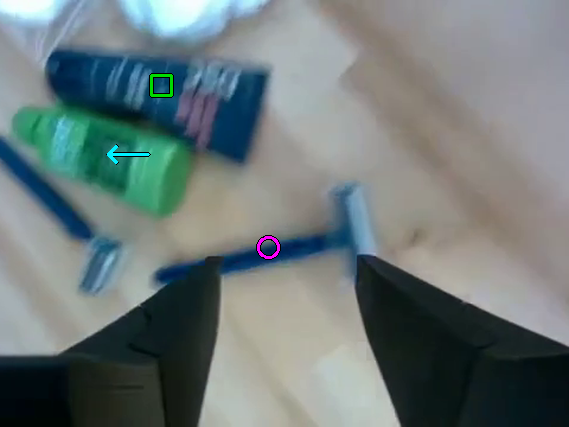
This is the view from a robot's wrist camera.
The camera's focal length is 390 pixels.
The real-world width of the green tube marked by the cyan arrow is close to 3 cm.
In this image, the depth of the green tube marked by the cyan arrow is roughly 18 cm.
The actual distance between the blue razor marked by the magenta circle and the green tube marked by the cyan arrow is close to 9 cm.
